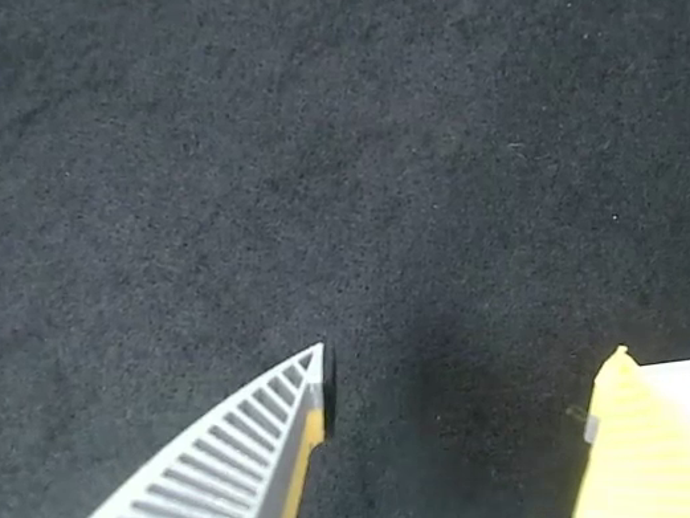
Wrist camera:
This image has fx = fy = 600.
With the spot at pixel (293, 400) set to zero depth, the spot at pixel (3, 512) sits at 5 centimetres.
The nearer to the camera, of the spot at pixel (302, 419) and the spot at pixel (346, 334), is the spot at pixel (302, 419).
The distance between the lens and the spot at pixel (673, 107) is 15 centimetres.
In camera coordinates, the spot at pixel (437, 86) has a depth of 16 centimetres.
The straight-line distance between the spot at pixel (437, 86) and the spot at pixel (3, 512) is 16 centimetres.
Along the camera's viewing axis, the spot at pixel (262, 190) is 16 centimetres out.
